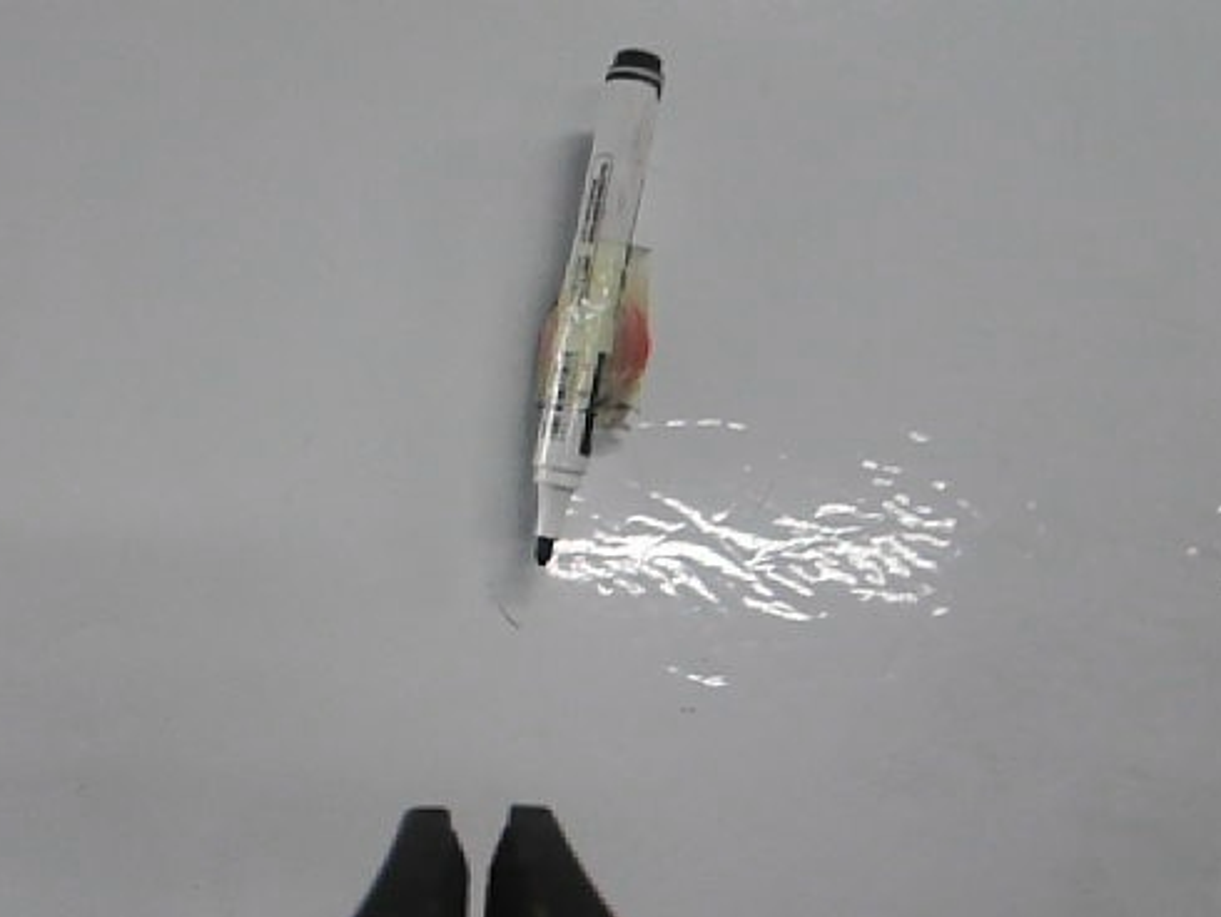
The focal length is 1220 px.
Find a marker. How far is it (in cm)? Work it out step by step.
Pixel: (624, 123)
Endpoints: (536, 560), (642, 50)
Span in pixels = √((642 - 536)² + (560 - 50)²) = 521 px
True span ≈ 13.5 cm
Distance from the camera = focal length · true span / span in pixels = 1220 · 13.5 / 521 = 31.6 cm
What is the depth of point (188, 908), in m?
0.34
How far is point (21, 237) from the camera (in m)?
0.34
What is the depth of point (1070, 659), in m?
0.34
